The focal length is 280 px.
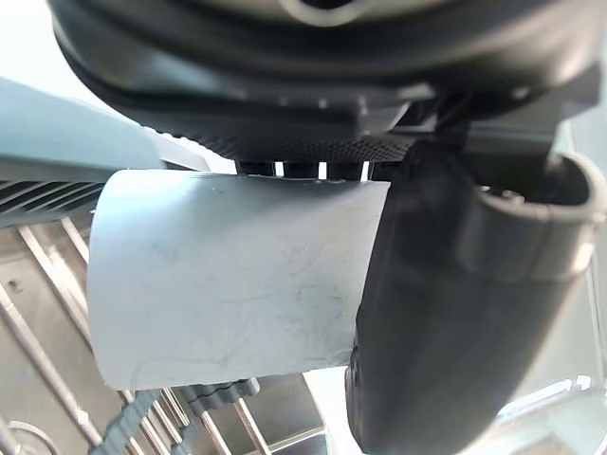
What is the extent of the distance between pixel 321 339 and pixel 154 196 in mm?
60

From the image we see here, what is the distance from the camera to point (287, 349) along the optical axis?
0.078m

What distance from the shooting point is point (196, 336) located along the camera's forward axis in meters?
0.074

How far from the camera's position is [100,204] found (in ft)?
0.243

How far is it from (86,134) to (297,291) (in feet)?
0.422

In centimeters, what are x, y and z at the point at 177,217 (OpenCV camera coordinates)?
(-3.7, -0.7, 7.5)

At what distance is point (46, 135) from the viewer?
11.0 centimetres

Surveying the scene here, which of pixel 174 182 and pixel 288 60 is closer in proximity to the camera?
pixel 288 60

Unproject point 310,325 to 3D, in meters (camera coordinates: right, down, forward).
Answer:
(-0.002, 0.023, 0.078)

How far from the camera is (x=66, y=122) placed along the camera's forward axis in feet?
0.394

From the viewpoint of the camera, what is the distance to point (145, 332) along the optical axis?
72 mm

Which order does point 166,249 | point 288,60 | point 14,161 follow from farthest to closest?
point 14,161 > point 166,249 > point 288,60

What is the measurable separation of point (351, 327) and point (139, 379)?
58 millimetres

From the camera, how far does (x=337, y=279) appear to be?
7.8 cm

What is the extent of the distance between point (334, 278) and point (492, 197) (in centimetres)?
4.5

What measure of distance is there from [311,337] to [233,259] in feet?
0.099

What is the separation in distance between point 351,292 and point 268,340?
26 mm

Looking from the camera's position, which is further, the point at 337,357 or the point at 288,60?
the point at 337,357

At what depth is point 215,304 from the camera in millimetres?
74

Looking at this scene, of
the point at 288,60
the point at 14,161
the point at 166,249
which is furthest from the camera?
the point at 14,161

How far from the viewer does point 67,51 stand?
0.042 meters

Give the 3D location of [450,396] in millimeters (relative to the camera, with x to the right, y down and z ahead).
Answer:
(28, 32, 60)

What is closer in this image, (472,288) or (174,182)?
(472,288)
